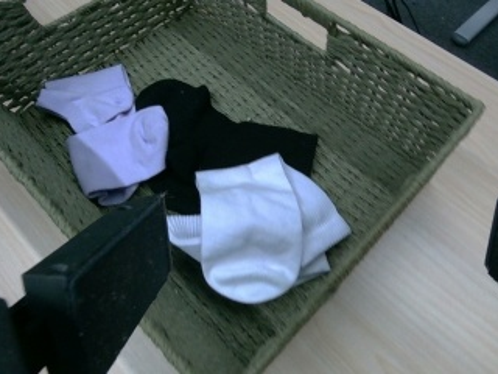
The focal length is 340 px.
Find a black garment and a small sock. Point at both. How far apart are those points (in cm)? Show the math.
Black garment: at (212, 144), depth ≈ 34.8 cm
Small sock: at (119, 150), depth ≈ 33.9 cm
Gap in the image plane ≈ 9.2 cm
Depth gap = 34.8 − 33.9 = 0.9 cm
Distance = √(gap in the image plane² + depth gap²) = √(9.2² + 0.9²) = 9.2 cm
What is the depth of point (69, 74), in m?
0.384
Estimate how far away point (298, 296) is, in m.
0.295
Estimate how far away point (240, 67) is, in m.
0.405
